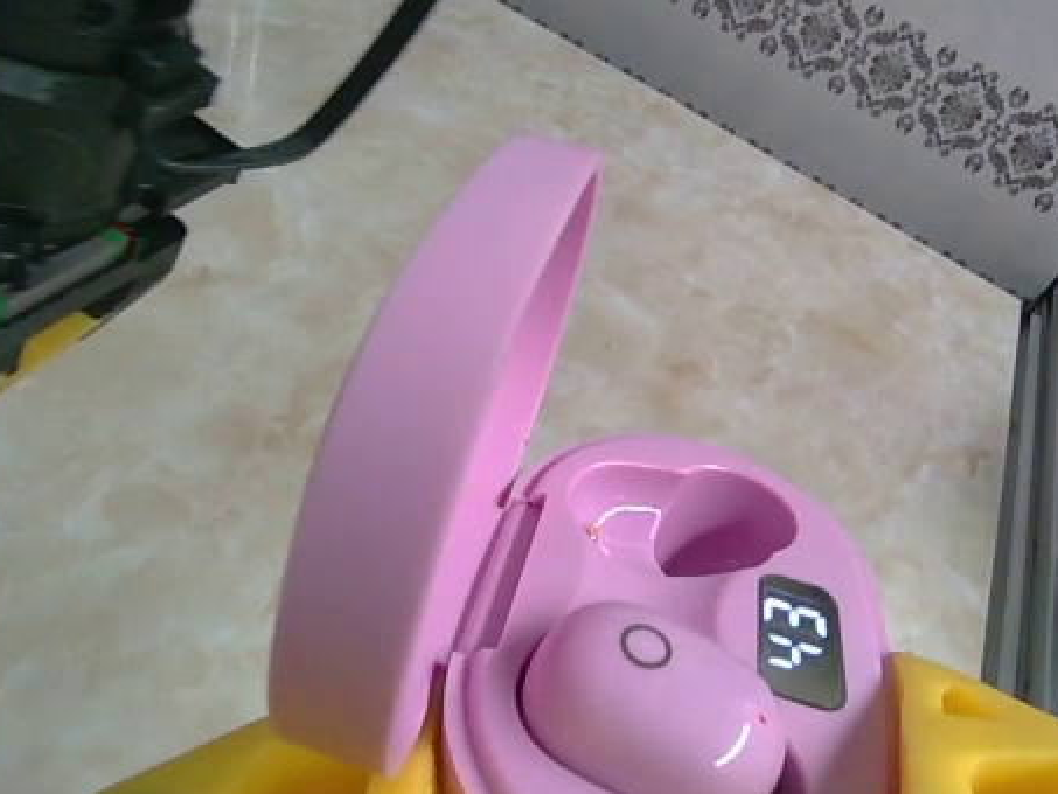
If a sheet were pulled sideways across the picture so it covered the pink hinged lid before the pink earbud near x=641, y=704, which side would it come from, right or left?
left

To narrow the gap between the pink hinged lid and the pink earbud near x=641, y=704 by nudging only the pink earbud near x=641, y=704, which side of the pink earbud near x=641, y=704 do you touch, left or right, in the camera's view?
right

